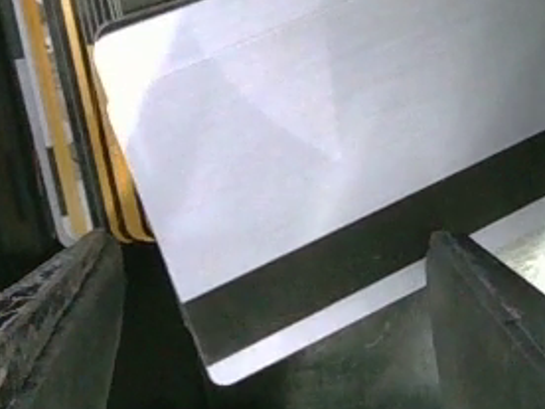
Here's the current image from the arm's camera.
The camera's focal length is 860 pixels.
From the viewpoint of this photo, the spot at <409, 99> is 14.8 cm away.
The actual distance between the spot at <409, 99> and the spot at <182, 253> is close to 4.7 cm.
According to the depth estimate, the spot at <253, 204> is 14.6 cm from the camera.
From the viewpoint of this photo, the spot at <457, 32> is 14.8 cm away.
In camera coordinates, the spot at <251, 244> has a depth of 14.7 cm.
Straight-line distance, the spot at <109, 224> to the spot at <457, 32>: 7.3 cm.
